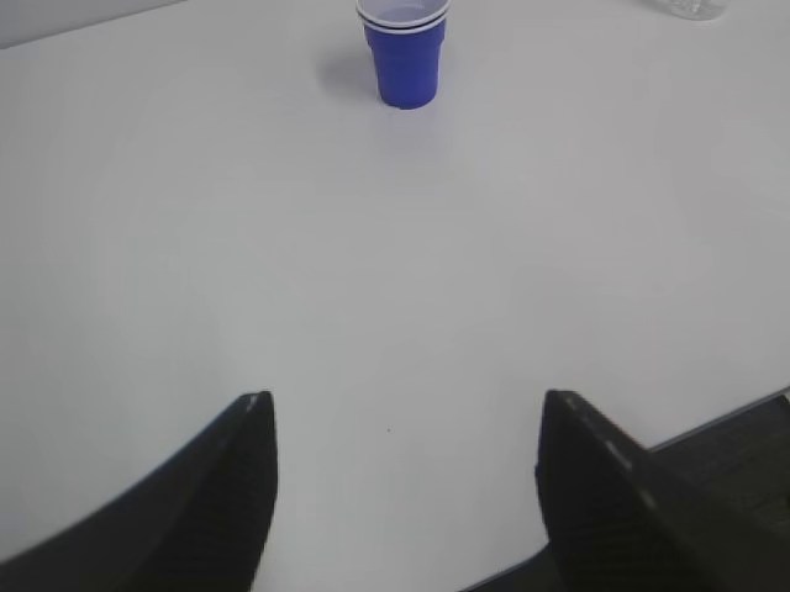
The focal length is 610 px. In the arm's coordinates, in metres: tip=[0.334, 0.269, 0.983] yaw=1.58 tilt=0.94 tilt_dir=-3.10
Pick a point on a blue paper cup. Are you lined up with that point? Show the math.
Blue paper cup: at (406, 56)
Spot straight below the gripper: (419, 581)
Error right in the picture: about -0.005 m
Error up in the picture: about 0.357 m
Picture right, in the arm's axes = (cos(yaw), sin(yaw)) = (cos(1.58), sin(1.58)) = (-0.009, 1.000)
Picture up, in the arm's axes = (-sin(yaw), cos(yaw)) = (-1.000, -0.009)
Move = error right * picture right + error up * picture up = -0.005 * (-0.009, 1.000) + 0.357 * (-1.000, -0.009) = (-0.357, -0.008) m
Target = tip + move = (0.334, 0.269) + (-0.357, -0.008) = (-0.023, 0.261) m
Length of the move = sqrt((-0.357)^2 + (-0.008)^2) = 0.357 m
Lined up (within 0.02 m)? 0.357 >= 0.02, so no
